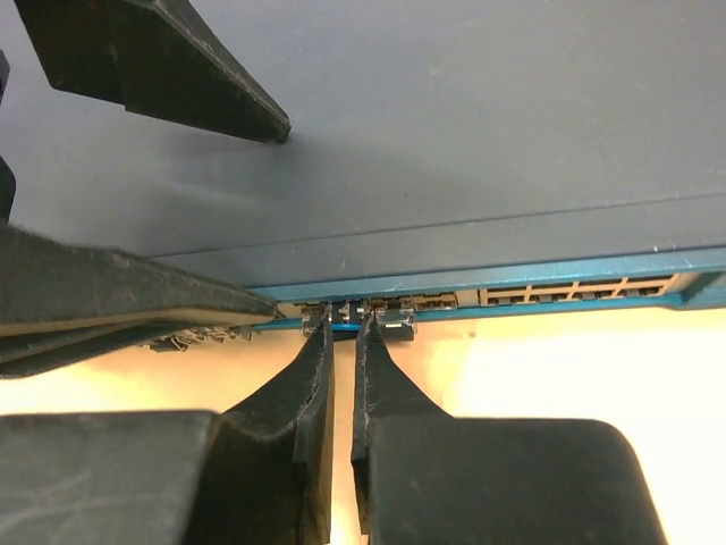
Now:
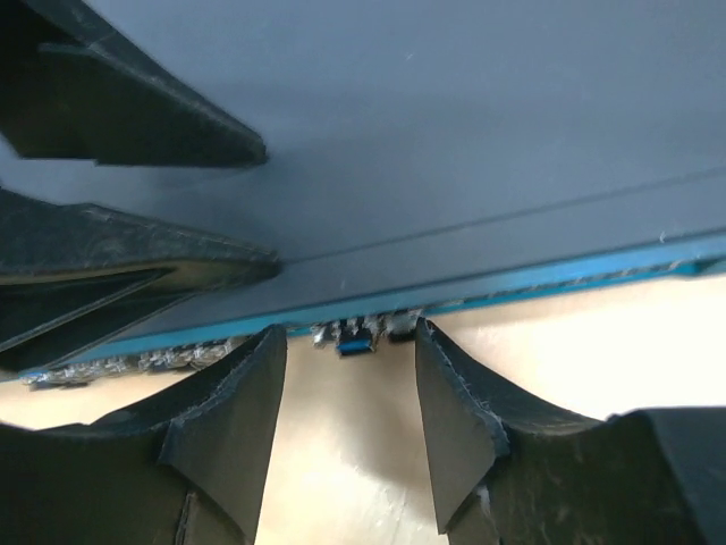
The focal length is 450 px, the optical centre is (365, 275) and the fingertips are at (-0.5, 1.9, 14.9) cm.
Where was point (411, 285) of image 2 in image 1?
[409, 272]
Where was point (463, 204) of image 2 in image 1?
[469, 202]
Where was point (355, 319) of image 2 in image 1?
[349, 304]
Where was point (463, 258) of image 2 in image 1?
[465, 254]
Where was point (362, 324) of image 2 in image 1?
[354, 310]
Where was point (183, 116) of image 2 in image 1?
[222, 83]
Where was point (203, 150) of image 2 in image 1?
[231, 118]
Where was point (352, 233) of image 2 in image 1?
[358, 219]
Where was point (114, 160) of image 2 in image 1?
[142, 110]
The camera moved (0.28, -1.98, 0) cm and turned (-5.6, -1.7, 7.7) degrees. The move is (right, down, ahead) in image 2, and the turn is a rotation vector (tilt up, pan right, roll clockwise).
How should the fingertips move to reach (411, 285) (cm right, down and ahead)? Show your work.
In image 1: (409, 272)
Lens distortion: small
Corrected for the turn = (409, 272) rotated by (5.6, 1.7, -7.7) degrees = (419, 221)
Disparity in y = 221 − 285 = -64 px
Pixels from centre = 221 − 275 = -54 px
Depth = (focal length × move down − pixels from centre × move ahead) / disparity = (450 × (-1.98) − (-54) × 0) / (-64) = (-891 − 0) / (-64) = -891 / (-64) = 13.9 cm
Right of the camera = (x − centre x) × depth / focal length = (411 − 365) × 13.9 / 450 = 1.4 cm
Down from the camera = (y − centre y) × depth / focal length = (285 − 275) × 13.9 / 450 = 0.3 cm
From the fingertips = (right, down, depth) − fingertips = (1.4, 0.3, 13.9) − (-0.5, 1.9, 14.9) = (1.9, -1.6, -1.0) cm
Would closing now pinch that exact spot? maybe
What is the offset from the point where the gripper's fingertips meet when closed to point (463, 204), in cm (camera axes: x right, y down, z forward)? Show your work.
In image 1: (469, 202)
Lens distortion: small
Corrected for the turn = (469, 202) rotated by (5.6, 1.7, -7.7) degrees = (472, 141)
Disparity in y = 141 − 204 = -63 px
Pixels from centre = 141 − 275 = -134 px
Depth = (focal length × move down − pixels from centre × move ahead) / disparity = (450 × (-1.98) − (-134) × 0) / (-63) = (-891 − 0) / (-63) = -891 / (-63) = 14.1 cm
Right of the camera = (x − centre x) × depth / focal length = (463 − 365) × 14.1 / 450 = 3.1 cm
Down from the camera = (y − centre y) × depth / focal length = (204 − 275) × 14.1 / 450 = -2.2 cm
From the fingertips = (right, down, depth) − fingertips = (3.1, -2.2, 14.1) − (-0.5, 1.9, 14.9) = (3.6, -4.1, -0.8) cm
Would closing now pinch that exact spot? no
